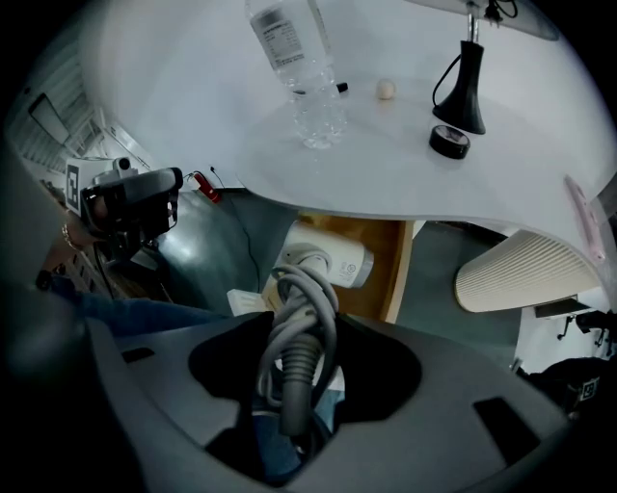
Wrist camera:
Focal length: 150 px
What's the camera depth reading for the drawer at pixel (x=397, y=273) in inches? No need to be exact.
Answer: 8
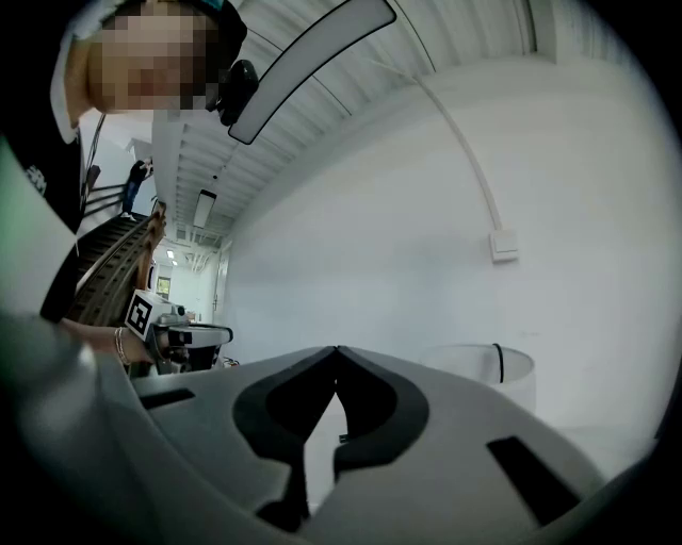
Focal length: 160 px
What's the camera depth reading for the surface at (x=459, y=161) in inches? No need to be exact.
Answer: 19
